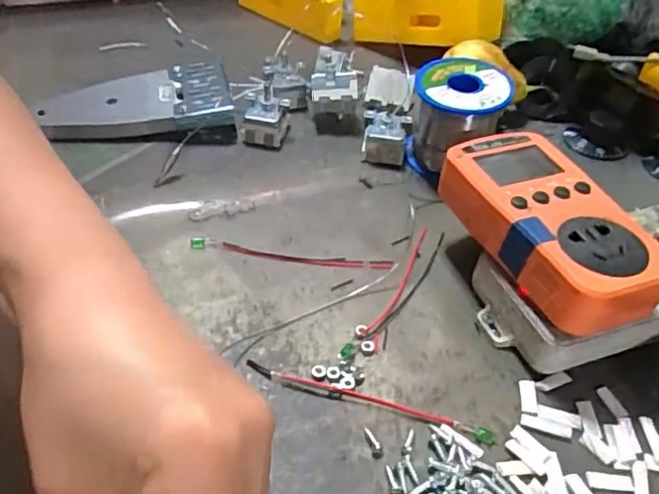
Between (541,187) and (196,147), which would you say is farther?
(196,147)

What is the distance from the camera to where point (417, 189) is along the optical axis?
0.42m

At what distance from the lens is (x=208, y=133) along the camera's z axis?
45.0cm

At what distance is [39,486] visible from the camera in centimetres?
15.8

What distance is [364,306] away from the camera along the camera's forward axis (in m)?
0.34

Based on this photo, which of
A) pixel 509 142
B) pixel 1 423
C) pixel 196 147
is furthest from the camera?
pixel 196 147

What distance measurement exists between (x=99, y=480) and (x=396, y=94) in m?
0.39

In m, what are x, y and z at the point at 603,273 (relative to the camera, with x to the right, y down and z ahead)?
(0.127, 0.012, 0.283)

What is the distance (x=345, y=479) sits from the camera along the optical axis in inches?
10.61

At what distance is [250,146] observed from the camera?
45.3 centimetres

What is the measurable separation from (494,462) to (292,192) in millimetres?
218

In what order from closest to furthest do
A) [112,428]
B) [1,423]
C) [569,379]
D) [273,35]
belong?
[112,428], [1,423], [569,379], [273,35]

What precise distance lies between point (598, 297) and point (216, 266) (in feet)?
0.68

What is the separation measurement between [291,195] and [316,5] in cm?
22.0

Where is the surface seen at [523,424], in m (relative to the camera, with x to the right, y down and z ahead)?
(0.095, 0.087, 0.295)

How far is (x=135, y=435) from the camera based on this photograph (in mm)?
151

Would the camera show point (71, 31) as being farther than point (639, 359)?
Yes

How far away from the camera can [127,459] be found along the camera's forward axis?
0.15m

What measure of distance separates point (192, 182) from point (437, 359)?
0.21 m

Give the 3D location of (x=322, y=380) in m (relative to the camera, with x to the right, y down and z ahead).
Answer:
(-0.004, 0.069, 0.304)

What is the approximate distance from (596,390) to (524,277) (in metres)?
0.07

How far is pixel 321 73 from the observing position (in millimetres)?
467
